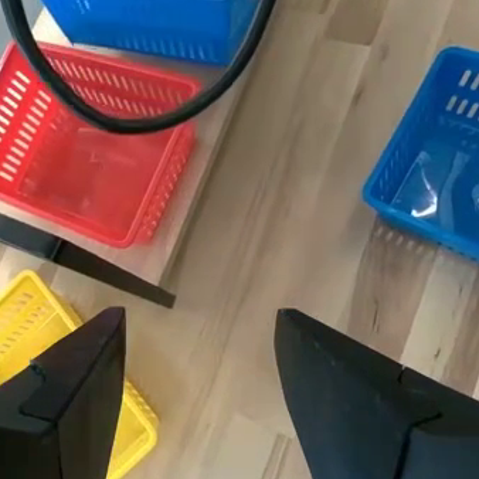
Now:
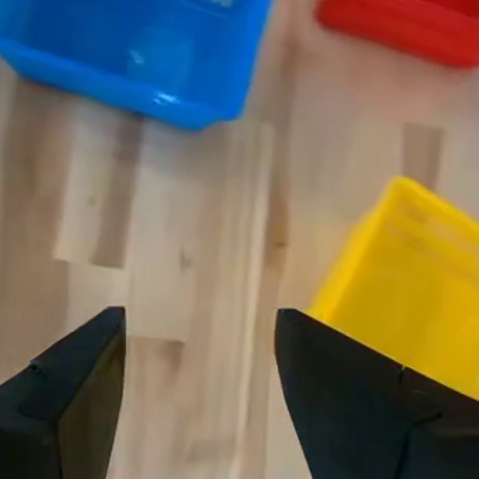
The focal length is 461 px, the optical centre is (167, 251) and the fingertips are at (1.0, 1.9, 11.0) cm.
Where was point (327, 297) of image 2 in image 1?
out of view
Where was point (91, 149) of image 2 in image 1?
[443, 297]
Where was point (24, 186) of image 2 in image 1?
[369, 321]
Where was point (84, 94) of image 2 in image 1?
[447, 247]
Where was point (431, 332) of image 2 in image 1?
out of view
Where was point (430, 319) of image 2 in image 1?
out of view
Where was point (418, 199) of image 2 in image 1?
out of view
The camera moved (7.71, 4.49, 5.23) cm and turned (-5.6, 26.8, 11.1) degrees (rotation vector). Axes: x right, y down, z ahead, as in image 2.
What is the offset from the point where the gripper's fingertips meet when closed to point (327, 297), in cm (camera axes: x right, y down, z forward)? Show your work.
Same point in image 1: out of view, so can't triangulate
Estimated depth ~ 28.3 cm
Right of the camera = (x - centre x) * depth / focal length = (327 - 167) * 28.3 / 461 = 9.8 cm
Down from the camera = (y - centre y) * depth / focal length = (297 - 251) * 28.3 / 461 = 2.8 cm
Offset = (right, down, depth) - fingertips = (9.8, 2.8, 28.3) - (1.0, 1.9, 11.0) = (8.8, 0.9, 17.3) cm
Would closing now pinch that exact spot? no
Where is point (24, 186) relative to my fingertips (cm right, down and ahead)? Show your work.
Same point in image 1: (369, 321)
Lens distortion: small
With the camera's turn undone = (369, 321) rotated by (5.6, -26.8, -11.1) degrees = (147, 254)
Parallax in x = 147 - 24 = 123 px
Pixels from centre = 147 - 167 = -20 px
Depth = (focal length * move right - pixels from centre * move ahead) / parallax = (461 * 7.71 - (-20) * 5.23) / 123 = (3554.31 - (-104.6)) / 123 = 3658.91 / 123 = 29.7 cm
Right of the camera = (x - centre x) * depth / focal length = (24 - 167) * 29.7 / 461 = -9.2 cm
Down from the camera = (y - centre y) * depth / focal length = (186 - 251) * 29.7 / 461 = -4.2 cm
Offset = (right, down, depth) - fingertips = (-9.2, -4.2, 29.7) - (1.0, 1.9, 11.0) = (-10.2, -6.1, 18.7) cm
Would closing now pinch that exact spot? no
